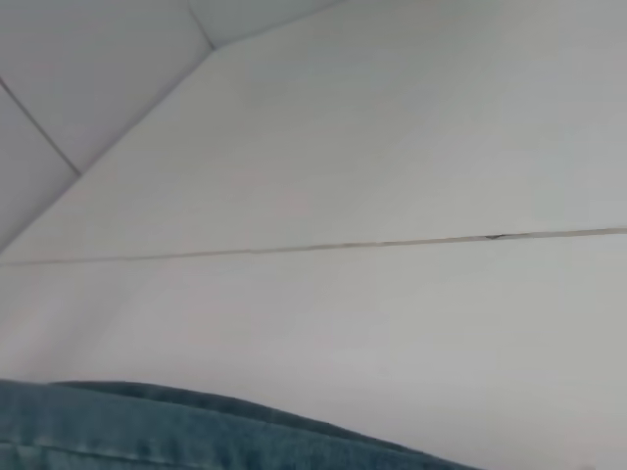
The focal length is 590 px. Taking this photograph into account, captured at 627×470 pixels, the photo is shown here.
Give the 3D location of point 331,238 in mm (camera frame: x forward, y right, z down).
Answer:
(459, 9, 1)

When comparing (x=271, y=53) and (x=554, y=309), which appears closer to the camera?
(x=554, y=309)

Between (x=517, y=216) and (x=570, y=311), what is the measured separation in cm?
9.1

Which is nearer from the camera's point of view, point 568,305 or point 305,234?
point 568,305

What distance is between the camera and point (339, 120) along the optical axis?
633 mm

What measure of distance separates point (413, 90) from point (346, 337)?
33.0 centimetres

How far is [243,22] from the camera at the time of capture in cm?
104.4

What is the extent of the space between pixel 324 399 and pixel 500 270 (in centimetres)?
12.6

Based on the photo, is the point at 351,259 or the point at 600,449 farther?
the point at 351,259

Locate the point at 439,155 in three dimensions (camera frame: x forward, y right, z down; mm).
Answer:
(484, 97, -66)

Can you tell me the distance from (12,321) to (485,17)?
0.61 m

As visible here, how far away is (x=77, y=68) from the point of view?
88.5 cm

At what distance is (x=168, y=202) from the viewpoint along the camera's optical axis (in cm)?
68.1

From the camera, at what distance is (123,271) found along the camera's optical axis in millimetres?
594

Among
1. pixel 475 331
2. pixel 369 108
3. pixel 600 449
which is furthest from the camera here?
pixel 369 108

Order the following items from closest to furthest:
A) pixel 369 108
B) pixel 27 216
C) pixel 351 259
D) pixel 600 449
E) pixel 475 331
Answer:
pixel 600 449 → pixel 475 331 → pixel 351 259 → pixel 369 108 → pixel 27 216

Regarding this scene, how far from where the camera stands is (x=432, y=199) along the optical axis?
0.44 meters

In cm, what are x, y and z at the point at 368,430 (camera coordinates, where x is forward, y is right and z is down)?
(30.3, 2.5, 9.8)

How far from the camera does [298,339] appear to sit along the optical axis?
1.256 feet

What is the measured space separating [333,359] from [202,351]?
0.378 ft

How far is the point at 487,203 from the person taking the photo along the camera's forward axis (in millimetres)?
404

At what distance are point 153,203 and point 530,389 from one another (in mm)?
527

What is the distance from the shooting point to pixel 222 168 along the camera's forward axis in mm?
682
